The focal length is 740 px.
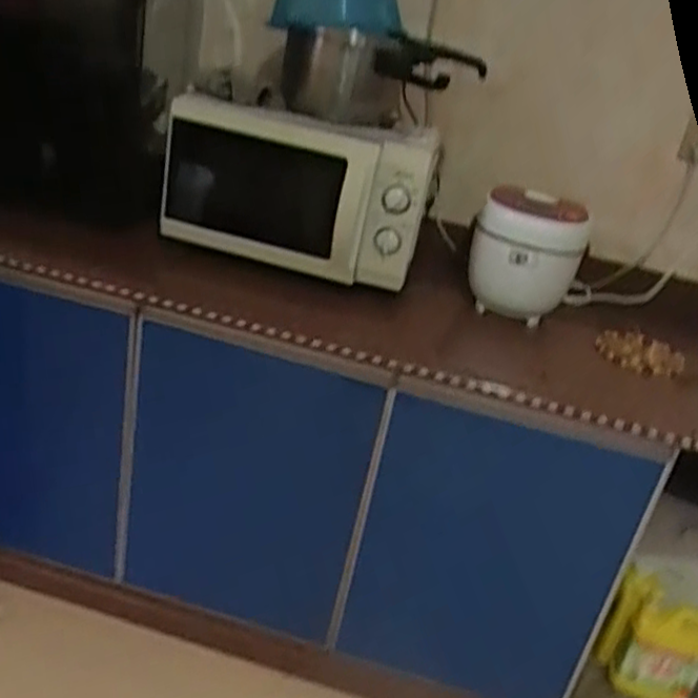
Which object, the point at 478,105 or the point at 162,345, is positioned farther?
the point at 478,105

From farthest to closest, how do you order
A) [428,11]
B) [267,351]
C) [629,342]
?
1. [428,11]
2. [629,342]
3. [267,351]

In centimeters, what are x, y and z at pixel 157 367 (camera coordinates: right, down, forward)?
(-34.1, 3.3, 131.1)

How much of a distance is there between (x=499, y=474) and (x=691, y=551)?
18.77 inches

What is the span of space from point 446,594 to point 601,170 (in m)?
0.875

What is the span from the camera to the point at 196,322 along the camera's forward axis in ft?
3.855

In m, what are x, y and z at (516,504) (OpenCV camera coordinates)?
(0.278, 0.257, 1.221)

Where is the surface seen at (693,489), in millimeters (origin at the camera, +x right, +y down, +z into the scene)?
(617, 252, 1322)

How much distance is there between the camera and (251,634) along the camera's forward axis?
57.78 inches

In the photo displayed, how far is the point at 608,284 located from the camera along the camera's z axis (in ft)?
4.875

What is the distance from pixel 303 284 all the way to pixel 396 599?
2.010ft

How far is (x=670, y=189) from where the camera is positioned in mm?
1409

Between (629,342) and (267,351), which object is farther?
(629,342)

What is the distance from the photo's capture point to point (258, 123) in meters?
1.186

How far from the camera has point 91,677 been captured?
4.634 feet

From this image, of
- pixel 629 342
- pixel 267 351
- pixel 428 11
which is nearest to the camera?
pixel 267 351

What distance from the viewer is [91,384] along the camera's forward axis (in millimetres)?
1474

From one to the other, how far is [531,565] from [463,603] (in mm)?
162

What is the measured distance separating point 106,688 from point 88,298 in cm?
75.6

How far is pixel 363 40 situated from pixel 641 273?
716 mm

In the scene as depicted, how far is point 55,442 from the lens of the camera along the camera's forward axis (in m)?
1.638

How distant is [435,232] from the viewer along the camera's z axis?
151.6 cm

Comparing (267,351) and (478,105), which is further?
(478,105)
